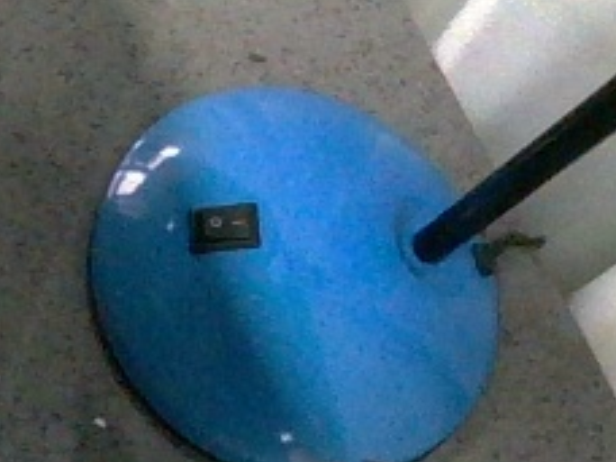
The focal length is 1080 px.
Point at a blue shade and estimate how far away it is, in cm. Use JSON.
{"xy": [306, 352], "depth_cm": 32.3}
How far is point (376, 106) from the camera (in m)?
0.406
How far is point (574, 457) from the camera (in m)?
0.365
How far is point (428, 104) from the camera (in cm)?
41.5
